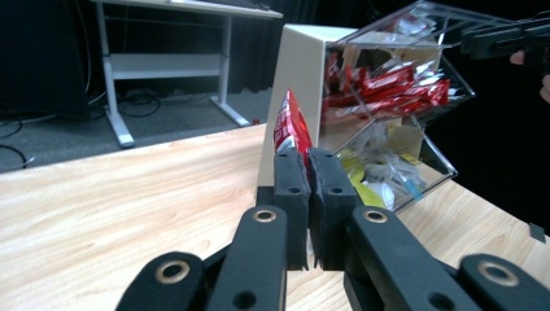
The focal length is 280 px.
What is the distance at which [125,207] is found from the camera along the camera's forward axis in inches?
14.73

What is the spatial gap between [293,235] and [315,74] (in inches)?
9.28

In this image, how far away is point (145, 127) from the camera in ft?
5.59

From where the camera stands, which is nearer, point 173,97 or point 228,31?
point 228,31

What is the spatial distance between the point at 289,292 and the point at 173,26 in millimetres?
1939

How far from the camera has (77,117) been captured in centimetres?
143.4

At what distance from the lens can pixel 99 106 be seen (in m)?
1.79

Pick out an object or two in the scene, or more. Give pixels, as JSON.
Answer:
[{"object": "sachet", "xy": [289, 127]}]

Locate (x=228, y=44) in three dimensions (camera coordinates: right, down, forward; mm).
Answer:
(-302, -746, 1893)

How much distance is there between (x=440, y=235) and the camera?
0.44 m

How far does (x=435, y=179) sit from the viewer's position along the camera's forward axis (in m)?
0.44

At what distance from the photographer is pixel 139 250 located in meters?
0.33

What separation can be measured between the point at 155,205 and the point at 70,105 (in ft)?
4.41

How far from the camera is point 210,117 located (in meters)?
1.99

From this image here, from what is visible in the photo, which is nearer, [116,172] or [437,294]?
[437,294]

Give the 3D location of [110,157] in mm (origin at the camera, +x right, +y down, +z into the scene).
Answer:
(-264, 4, 454)

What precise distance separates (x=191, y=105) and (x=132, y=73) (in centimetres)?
46.2

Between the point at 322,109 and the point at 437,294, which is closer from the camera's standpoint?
the point at 437,294
